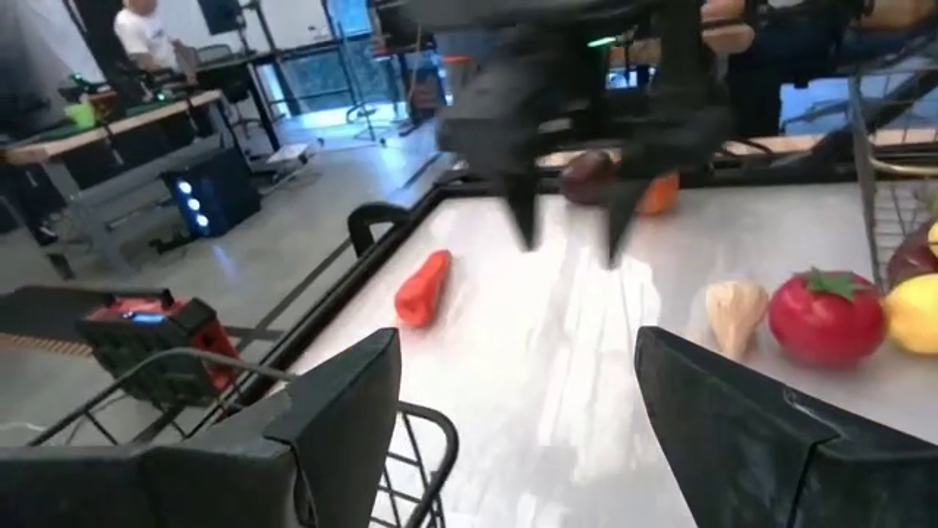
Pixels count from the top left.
### After a 90 mm push forward along its pointing axis, is the end effector still shy of the yellow lemon @ (910, 302)?
yep

### If I wanted my jaws lined up with the yellow lemon @ (910, 302), how far would I slide sideways?
right by 290 mm

### Give the lateral move that would center the gripper on the round red toy fruit @ (825, 310).
right by 224 mm

### What forward distance along the approach axis separates the fingertips from the round red toy fruit @ (825, 310)?
189 mm

